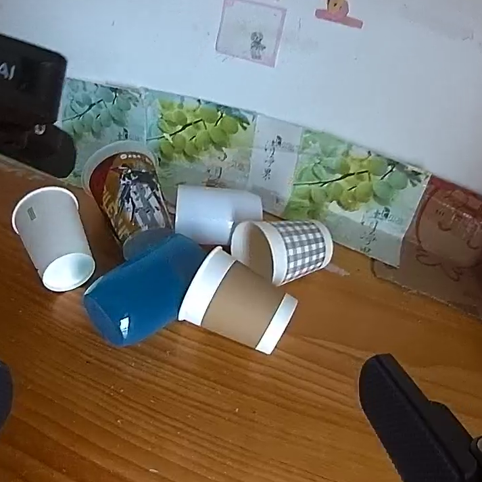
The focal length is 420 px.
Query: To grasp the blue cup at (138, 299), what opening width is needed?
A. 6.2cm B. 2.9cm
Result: A
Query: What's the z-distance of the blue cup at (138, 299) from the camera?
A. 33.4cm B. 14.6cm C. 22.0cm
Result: A
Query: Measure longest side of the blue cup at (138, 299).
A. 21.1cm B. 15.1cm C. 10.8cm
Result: C
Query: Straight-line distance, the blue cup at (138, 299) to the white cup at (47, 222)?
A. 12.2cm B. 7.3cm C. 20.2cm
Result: A
